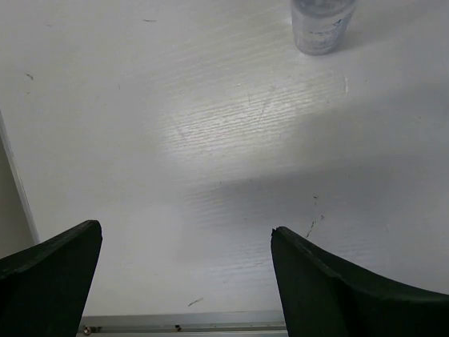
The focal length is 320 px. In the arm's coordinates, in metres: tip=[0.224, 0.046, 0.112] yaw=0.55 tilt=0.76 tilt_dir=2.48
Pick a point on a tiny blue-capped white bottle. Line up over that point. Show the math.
Tiny blue-capped white bottle: pixel (320, 20)
Where the gripper would land: (231, 194)
Offset right in the image: about 0.056 m
Offset up in the image: about 0.095 m
Image right, in the arm's axes = (cos(yaw), sin(yaw)) = (cos(0.55), sin(0.55)) = (0.853, 0.523)
Image up, in the arm's axes = (-sin(yaw), cos(yaw)) = (-0.523, 0.853)
Move = offset right * image right + offset up * image up = 0.056 * (0.853, 0.523) + 0.095 * (-0.523, 0.853) = (-0.002, 0.110) m
New position = tip + move = (0.224, 0.046) + (-0.002, 0.110) = (0.222, 0.156) m
Distance to move = sqrt((-0.002)^2 + 0.110^2) = 0.110 m
Lined up before the move (within 0.02 m)? 0.110 >= 0.02, so no
